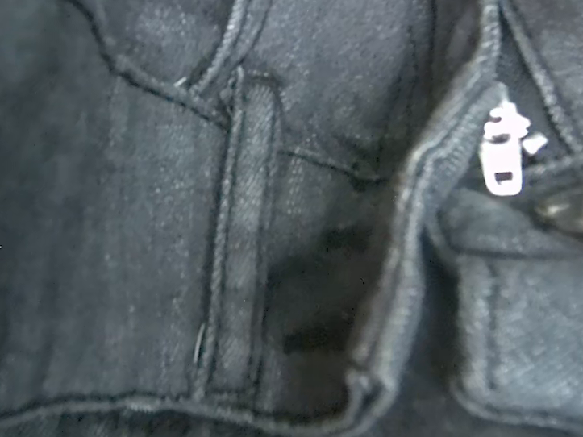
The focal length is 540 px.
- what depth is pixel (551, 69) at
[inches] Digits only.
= 4.1
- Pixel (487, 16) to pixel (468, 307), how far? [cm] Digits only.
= 5.0
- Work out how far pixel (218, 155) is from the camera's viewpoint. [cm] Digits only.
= 9.3
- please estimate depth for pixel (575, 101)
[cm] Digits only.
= 10.3
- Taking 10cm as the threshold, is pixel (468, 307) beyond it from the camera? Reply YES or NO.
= NO
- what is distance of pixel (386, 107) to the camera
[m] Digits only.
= 0.110
